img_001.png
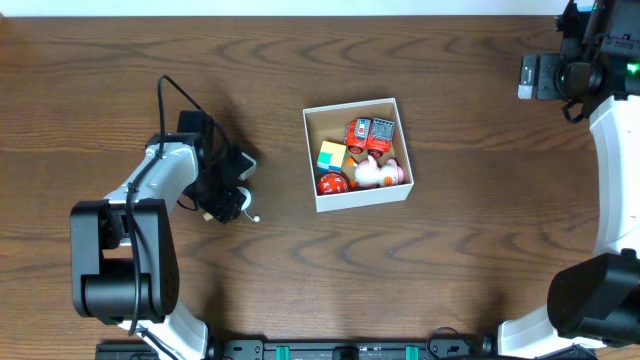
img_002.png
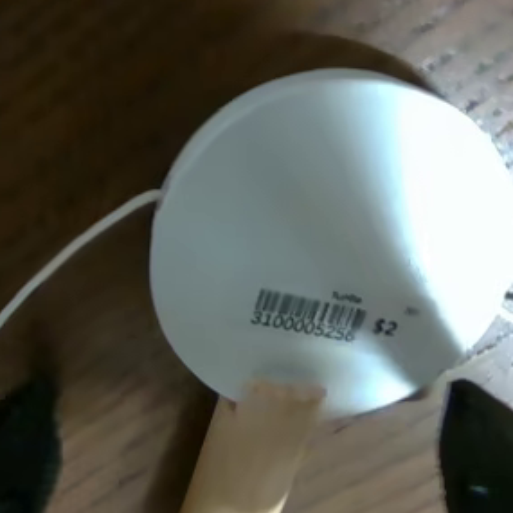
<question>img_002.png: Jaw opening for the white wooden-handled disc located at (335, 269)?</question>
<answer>About 4.7 cm, judging by the image.</answer>
